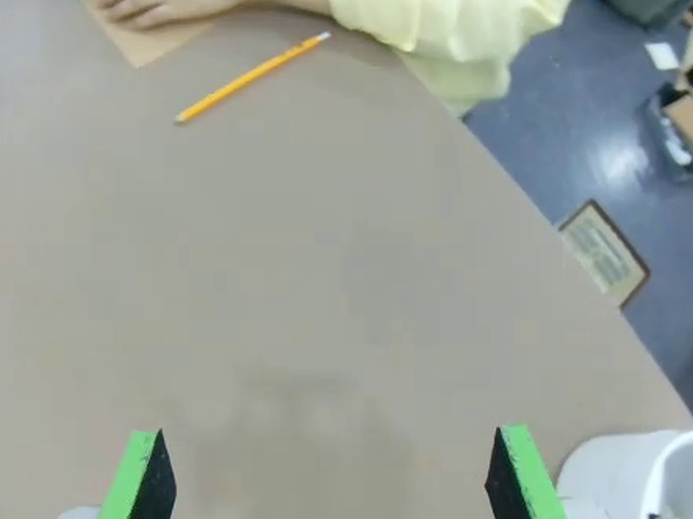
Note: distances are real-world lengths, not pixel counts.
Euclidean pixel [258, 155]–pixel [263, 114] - 4.3 cm
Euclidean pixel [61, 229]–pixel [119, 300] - 8.8 cm
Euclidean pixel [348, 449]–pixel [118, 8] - 47.5 cm
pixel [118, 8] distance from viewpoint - 51.0 cm
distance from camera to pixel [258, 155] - 50.2 cm
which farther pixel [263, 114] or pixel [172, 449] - pixel [263, 114]
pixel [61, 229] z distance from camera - 45.9 cm
